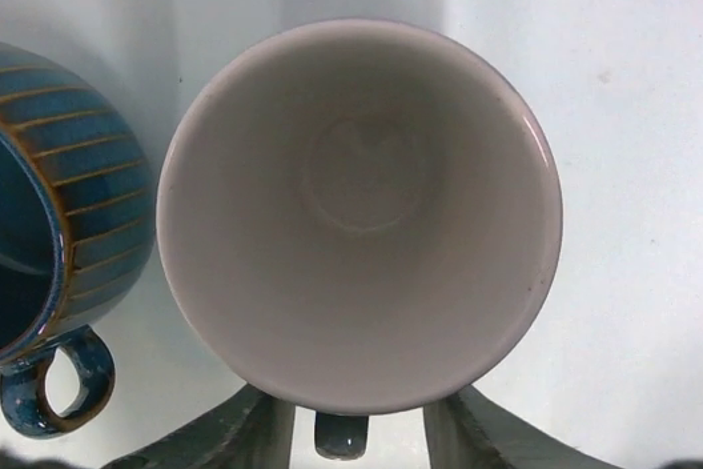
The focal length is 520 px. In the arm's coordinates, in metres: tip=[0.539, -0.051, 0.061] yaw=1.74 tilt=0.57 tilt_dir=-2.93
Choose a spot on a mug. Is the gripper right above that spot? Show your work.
Mug: pixel (0, 305)
Where the gripper would land: (358, 367)
Error right in the image ≈ -0.109 m
Error up in the image ≈ 0.016 m
Image right, in the arm's axes = (cos(yaw), sin(yaw)) = (cos(1.74), sin(1.74)) = (-0.168, 0.986)
Image up, in the arm's axes = (-sin(yaw), cos(yaw)) = (-0.986, -0.168)
Move = error right · image right + error up · image up = -0.109 · (-0.168, 0.986) + 0.016 · (-0.986, -0.168) = (0.003, -0.110) m
Target = tip + move = (0.539, -0.051) + (0.003, -0.110) = (0.542, -0.161) m
Length of the move = √(0.003² + (-0.110)²) = 0.110 m
Lined up (within 0.02 m)? 0.110 ≥ 0.02, so no
